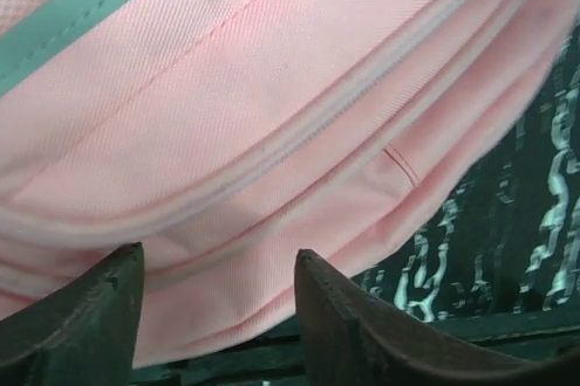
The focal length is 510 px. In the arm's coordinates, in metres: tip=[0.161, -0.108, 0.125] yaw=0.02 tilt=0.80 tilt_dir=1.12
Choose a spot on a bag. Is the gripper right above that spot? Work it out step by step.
Bag: at (48, 88)
Spot straight below the gripper: (119, 196)
Gap right in the image ≈ -0.045 m
Gap up in the image ≈ 0.049 m
Image right, in the arm's axes = (cos(yaw), sin(yaw)) = (cos(0.02), sin(0.02)) = (1.000, 0.020)
Image up, in the arm's axes = (-sin(yaw), cos(yaw)) = (-0.020, 1.000)
Move = gap right × image right + gap up × image up = -0.045 × (1.000, 0.020) + 0.049 × (-0.020, 1.000) = (-0.046, 0.048) m
New position = tip + move = (0.161, -0.108) + (-0.046, 0.048) = (0.115, -0.060) m
Distance to move = √((-0.046)² + 0.048²) = 0.066 m
Lined up (within 0.02 m)? 0.066 ≥ 0.02, so no
